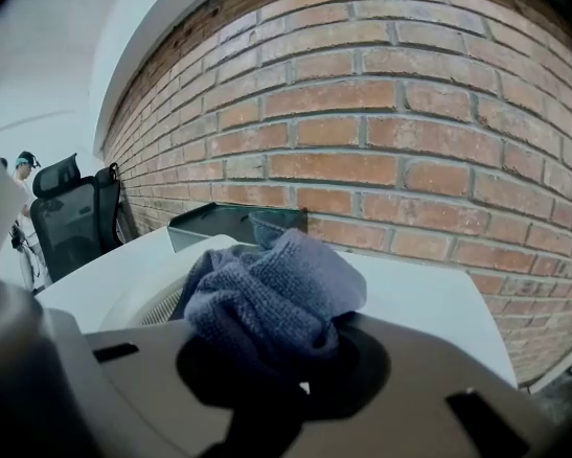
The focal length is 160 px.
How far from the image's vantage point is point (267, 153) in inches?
11.57

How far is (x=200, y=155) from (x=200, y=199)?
0.438ft

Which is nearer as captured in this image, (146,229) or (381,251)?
(381,251)

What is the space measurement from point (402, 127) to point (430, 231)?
0.176m

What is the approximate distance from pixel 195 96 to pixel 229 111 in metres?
0.155

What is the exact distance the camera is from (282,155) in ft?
0.924

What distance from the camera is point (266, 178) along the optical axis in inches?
12.50

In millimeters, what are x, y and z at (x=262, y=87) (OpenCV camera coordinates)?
(-45, -274, 241)

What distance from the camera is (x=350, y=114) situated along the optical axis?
0.204m

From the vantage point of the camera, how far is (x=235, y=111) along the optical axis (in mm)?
285

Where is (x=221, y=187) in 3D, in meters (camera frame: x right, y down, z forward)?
(-0.169, -0.107, 0.387)

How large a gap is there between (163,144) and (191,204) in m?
0.262

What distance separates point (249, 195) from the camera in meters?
0.354

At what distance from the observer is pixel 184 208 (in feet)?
1.683

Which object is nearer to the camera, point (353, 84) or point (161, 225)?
point (353, 84)

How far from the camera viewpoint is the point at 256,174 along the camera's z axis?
324 mm

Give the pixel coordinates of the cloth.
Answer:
[268,297]
